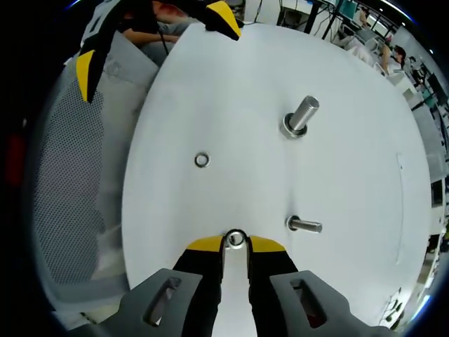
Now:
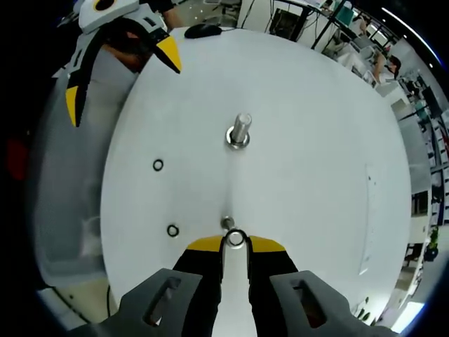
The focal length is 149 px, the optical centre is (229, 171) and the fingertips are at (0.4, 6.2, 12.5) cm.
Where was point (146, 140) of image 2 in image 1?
[182, 132]
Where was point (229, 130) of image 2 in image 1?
[285, 117]
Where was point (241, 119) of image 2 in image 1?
[309, 102]
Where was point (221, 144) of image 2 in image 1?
[276, 133]
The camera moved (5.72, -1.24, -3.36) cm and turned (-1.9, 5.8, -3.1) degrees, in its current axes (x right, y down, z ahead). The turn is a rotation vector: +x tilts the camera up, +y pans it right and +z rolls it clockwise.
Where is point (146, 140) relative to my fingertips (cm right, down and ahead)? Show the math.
Same point in image 1: (182, 132)
Lens distortion: too large to triangulate
Depth ~ 21.3 cm
Right of the camera ~ -13.7 cm
Down from the camera ~ -5.1 cm
From the fingertips = (right, down, depth) - fingertips = (-13.7, -5.1, 21.3) - (0.4, 6.2, 12.5) = (-14.1, -11.3, 8.8) cm
Between the fingers? no
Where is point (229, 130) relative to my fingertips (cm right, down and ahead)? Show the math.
Same point in image 1: (285, 117)
Lens distortion: too large to triangulate
Depth ~ 21.5 cm
Right of the camera ~ 0.0 cm
Down from the camera ~ -6.2 cm
From the fingertips = (right, down, depth) - fingertips = (0.0, -6.2, 21.5) - (0.4, 6.2, 12.5) = (-0.4, -12.4, 9.0) cm
Between the fingers? no
